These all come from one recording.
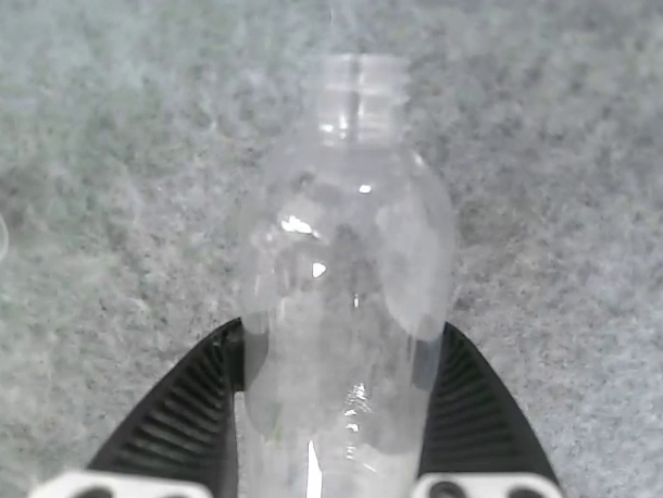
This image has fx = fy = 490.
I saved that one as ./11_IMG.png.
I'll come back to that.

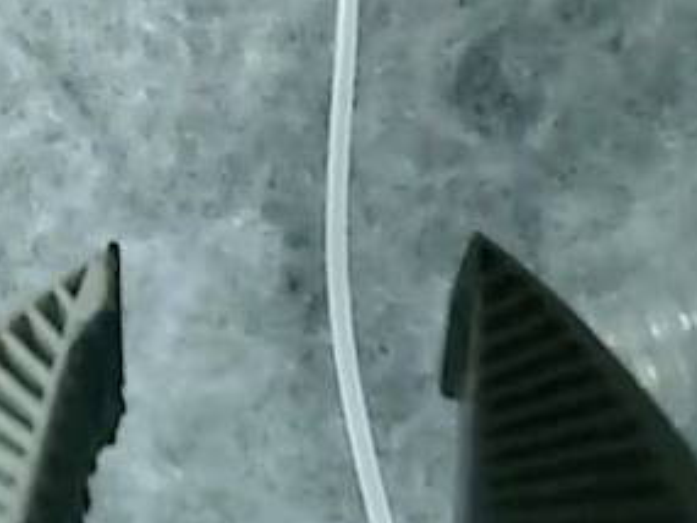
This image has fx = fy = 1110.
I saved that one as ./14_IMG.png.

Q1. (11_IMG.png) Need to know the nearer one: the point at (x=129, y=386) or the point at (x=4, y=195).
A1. The point at (x=4, y=195).

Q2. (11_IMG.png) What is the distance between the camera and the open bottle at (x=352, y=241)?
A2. 0.125m.

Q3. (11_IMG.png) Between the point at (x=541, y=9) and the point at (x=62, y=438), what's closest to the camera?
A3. The point at (x=541, y=9).

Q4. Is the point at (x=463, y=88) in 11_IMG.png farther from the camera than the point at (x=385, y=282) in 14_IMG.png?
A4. No.

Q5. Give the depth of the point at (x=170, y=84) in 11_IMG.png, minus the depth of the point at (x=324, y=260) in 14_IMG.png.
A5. -0.036m.

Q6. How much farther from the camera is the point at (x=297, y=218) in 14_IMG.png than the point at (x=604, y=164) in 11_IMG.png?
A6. 0.023m.

